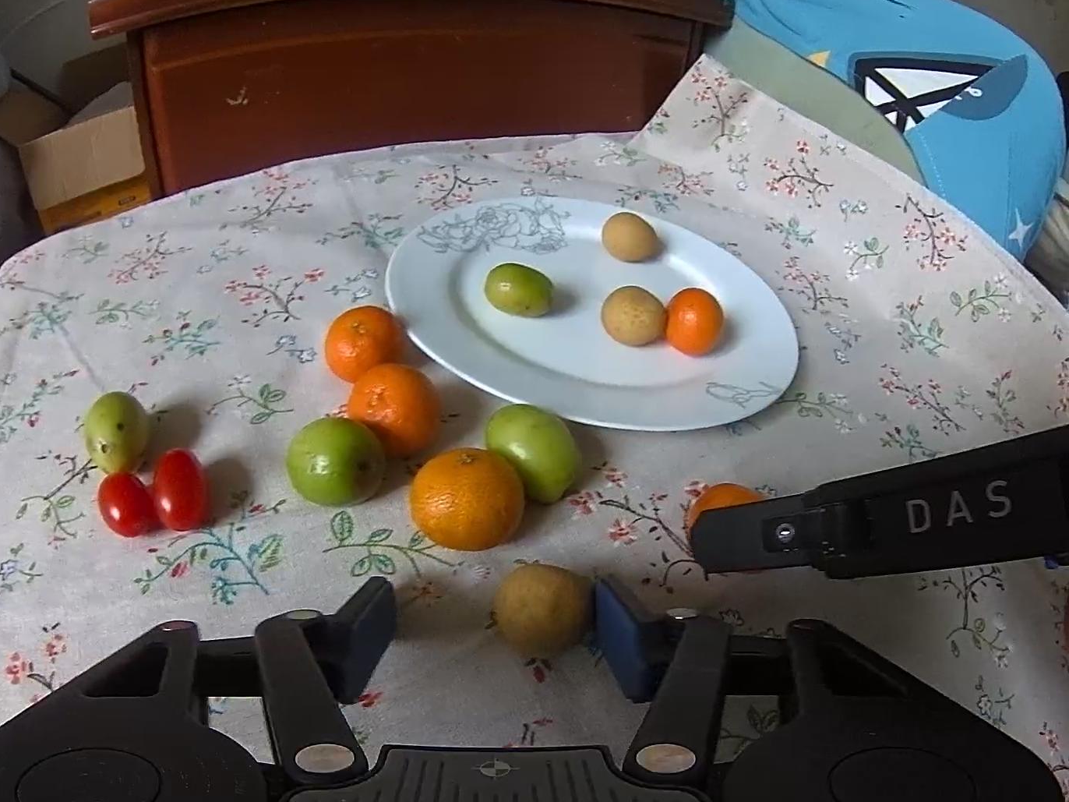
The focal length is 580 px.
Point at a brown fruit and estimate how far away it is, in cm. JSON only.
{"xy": [542, 608], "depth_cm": 14.7}
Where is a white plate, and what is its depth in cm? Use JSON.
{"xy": [573, 393], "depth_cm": 21.9}
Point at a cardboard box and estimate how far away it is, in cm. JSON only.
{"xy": [82, 160], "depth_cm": 37.1}
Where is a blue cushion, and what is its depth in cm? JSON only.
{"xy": [924, 82], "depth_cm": 24.3}
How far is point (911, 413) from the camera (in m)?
0.252
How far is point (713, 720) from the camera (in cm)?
6.6
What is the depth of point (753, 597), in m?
0.175
